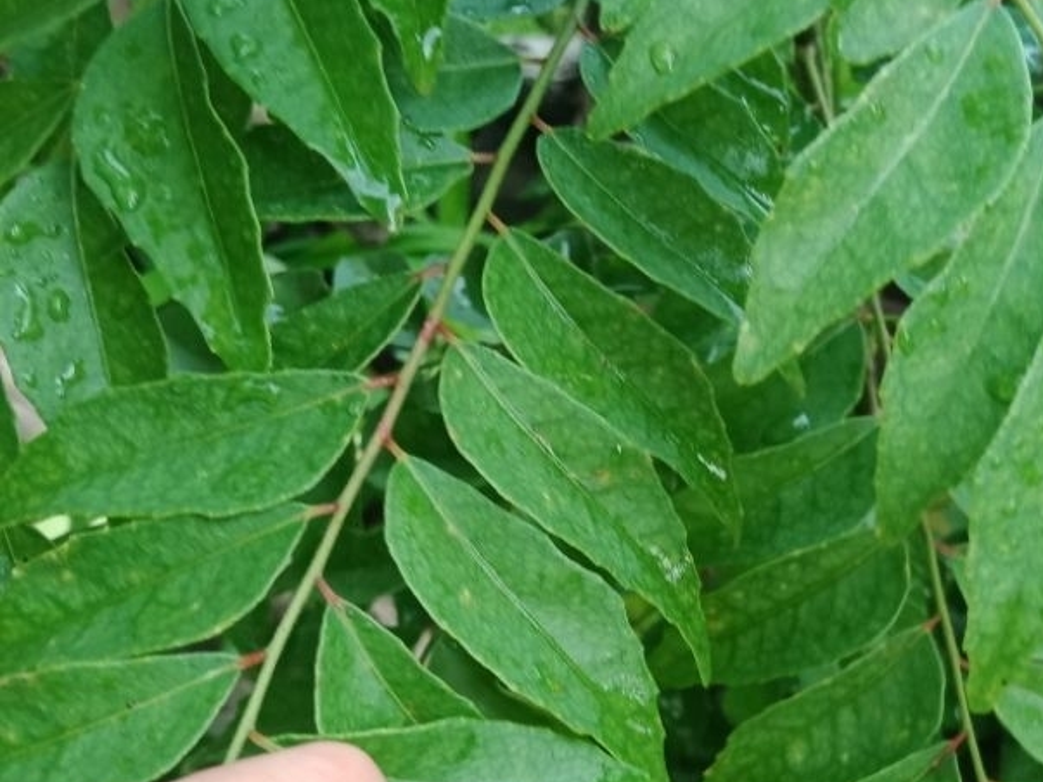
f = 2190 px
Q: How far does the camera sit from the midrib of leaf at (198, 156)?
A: 9.2in
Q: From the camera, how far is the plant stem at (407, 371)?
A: 9.6in
